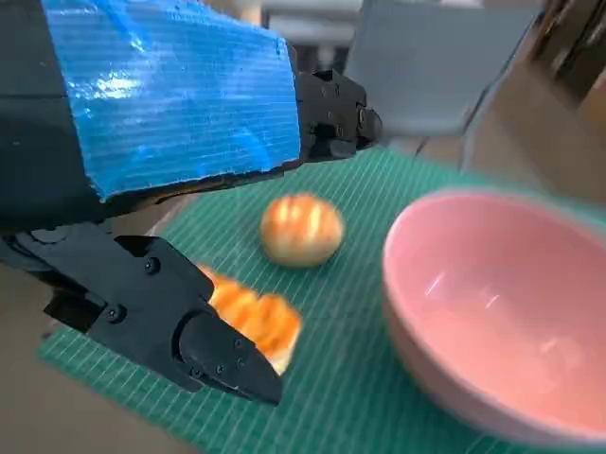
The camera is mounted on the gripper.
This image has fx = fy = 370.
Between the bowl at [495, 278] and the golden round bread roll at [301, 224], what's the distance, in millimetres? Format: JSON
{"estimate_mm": 175}
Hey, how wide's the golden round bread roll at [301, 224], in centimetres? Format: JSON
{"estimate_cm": 7.8}
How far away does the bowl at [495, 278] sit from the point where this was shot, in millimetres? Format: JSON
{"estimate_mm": 321}
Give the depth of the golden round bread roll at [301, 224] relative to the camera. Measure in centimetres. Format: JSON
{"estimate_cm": 32.9}
